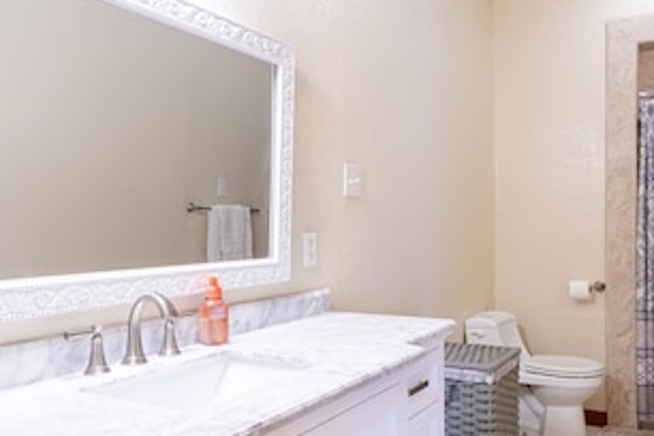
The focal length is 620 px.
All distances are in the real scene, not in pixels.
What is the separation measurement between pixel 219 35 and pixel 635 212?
2.49 meters

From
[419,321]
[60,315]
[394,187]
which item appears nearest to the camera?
[60,315]

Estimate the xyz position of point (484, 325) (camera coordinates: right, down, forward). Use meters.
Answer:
(0.79, 0.54, 3.03)

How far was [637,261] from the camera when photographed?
315 cm

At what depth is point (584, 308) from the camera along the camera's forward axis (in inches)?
130

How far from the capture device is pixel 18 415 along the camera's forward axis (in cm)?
99

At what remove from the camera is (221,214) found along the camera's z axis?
1681 millimetres

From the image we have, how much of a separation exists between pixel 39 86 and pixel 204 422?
0.78m

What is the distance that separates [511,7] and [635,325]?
6.28 feet

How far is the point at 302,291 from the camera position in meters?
1.97

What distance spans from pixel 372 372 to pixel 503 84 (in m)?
2.73

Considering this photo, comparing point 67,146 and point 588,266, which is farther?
point 588,266

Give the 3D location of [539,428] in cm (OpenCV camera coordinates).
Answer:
(107, 105, 301)

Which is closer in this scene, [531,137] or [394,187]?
[394,187]

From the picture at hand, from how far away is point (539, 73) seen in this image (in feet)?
11.3

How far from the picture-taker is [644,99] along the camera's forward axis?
10.7 feet

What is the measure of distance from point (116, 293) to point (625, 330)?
8.99ft

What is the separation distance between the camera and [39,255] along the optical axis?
4.11 feet

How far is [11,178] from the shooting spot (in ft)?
4.00

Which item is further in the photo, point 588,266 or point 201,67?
point 588,266

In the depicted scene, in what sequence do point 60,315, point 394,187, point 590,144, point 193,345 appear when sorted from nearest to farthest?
point 60,315 → point 193,345 → point 394,187 → point 590,144

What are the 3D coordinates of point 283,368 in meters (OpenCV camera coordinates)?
(-0.09, 0.34, 1.39)

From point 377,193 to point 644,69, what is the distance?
2.52 m
